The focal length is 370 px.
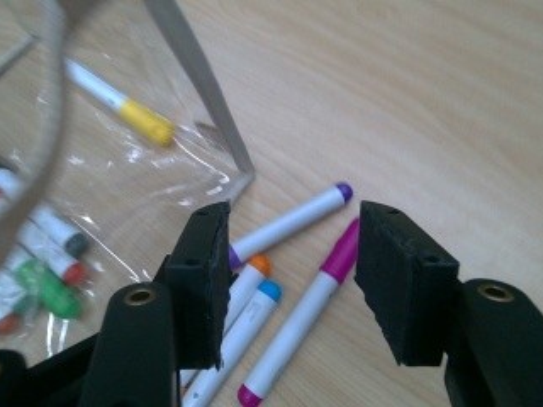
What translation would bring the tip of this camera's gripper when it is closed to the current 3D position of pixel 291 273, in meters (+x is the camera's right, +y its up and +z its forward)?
(0.007, -0.038, 0.129)

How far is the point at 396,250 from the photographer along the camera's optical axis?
0.081 meters

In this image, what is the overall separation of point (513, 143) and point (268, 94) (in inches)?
7.27

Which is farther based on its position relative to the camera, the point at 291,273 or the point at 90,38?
the point at 90,38

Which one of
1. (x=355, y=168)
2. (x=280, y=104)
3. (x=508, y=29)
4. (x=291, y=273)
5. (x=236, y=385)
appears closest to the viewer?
(x=236, y=385)

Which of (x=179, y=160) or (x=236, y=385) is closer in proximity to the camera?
(x=236, y=385)

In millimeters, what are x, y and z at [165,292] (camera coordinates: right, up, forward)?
(-20, -17, 70)

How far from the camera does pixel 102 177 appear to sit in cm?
26.9

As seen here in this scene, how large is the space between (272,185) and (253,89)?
8.6 cm

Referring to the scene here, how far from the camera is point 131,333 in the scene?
0.193ft

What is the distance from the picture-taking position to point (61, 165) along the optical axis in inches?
10.77

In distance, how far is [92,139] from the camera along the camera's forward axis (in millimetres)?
281

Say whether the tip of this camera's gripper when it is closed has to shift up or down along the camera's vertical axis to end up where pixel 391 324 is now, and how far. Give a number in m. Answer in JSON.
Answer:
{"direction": "down", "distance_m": 0.018}

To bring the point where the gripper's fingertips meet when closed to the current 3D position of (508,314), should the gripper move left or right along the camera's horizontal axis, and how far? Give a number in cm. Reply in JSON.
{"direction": "right", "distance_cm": 3.5}

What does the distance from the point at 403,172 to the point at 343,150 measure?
45mm

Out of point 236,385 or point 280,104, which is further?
point 280,104

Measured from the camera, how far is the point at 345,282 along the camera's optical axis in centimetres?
23.9

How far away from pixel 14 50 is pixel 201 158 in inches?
7.92

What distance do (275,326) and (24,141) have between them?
239mm

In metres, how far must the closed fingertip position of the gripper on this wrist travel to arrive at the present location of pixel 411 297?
0.046

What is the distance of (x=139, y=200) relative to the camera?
0.262 meters

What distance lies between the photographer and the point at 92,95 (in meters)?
0.294

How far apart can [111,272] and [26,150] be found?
12.5cm

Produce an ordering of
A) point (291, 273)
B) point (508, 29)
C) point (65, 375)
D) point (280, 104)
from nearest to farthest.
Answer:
point (65, 375) → point (291, 273) → point (280, 104) → point (508, 29)

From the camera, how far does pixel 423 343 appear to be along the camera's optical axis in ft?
0.251

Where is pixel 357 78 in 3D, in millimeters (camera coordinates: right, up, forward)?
(68, 99, 295)

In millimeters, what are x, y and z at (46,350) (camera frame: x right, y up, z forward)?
(-142, -93, 227)
